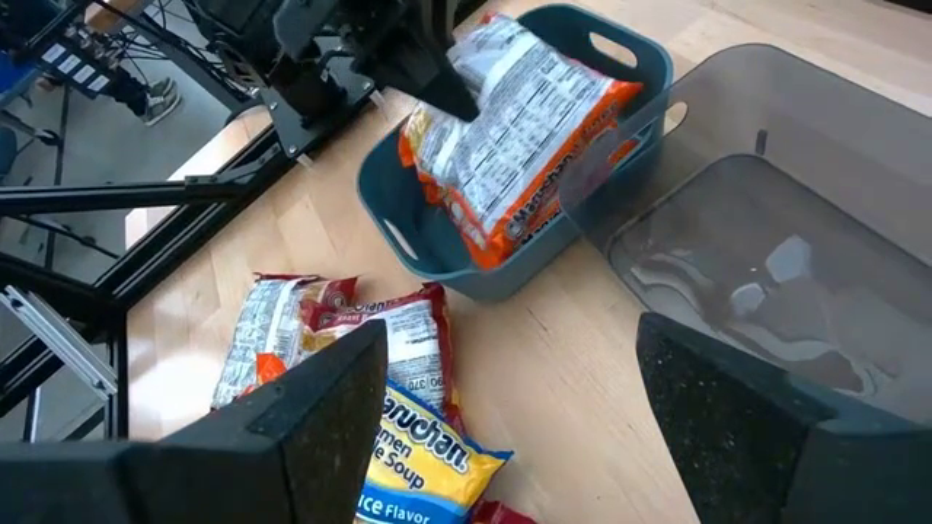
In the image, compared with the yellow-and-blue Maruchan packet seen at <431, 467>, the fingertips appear higher.
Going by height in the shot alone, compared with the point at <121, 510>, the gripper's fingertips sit higher.
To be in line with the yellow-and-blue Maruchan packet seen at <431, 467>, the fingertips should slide 3.0 centimetres left.
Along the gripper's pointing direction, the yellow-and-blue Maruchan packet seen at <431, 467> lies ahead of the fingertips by 10.8 centimetres.
